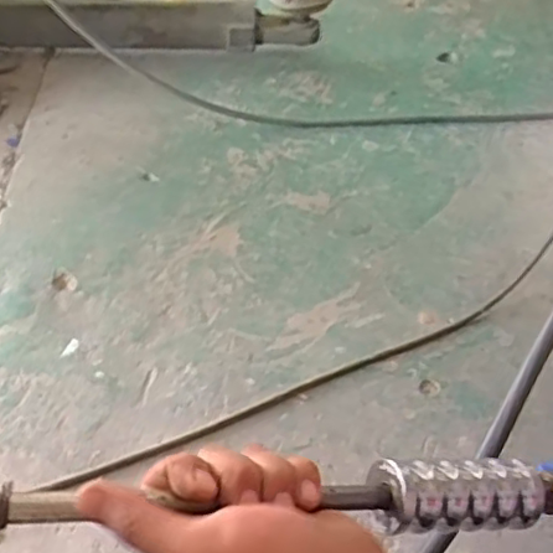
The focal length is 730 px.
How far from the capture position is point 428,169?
4.501 feet

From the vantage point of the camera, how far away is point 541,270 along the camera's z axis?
1.116 metres

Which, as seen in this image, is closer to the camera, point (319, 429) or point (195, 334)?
point (319, 429)

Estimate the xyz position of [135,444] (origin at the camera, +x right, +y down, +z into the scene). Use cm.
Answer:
(-17.5, 21.0, 90.3)

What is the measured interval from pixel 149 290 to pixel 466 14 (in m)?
1.162

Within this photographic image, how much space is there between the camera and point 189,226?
1.223 m

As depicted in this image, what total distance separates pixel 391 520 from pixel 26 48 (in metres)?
1.497

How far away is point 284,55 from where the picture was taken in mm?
1613

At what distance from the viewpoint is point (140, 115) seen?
57.46 inches

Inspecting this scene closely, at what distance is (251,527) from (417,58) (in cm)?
150.5

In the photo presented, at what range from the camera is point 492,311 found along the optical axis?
106.8 centimetres

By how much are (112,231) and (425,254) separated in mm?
507

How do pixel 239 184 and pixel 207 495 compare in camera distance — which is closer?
pixel 207 495

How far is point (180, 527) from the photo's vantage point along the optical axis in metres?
0.304

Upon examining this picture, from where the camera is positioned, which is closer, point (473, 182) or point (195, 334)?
point (195, 334)

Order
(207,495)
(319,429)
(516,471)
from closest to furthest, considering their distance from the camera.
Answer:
(207,495) < (516,471) < (319,429)

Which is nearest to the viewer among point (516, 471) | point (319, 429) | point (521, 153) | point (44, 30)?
point (516, 471)

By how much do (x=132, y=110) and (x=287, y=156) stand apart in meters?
0.334

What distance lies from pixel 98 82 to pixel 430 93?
2.246ft

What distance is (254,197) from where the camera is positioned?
4.200ft

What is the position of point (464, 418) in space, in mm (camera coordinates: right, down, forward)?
(242, 183, 923)

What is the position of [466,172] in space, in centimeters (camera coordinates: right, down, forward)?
(34.9, -18.7, 135.3)

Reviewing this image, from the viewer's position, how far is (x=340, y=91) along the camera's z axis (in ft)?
5.103
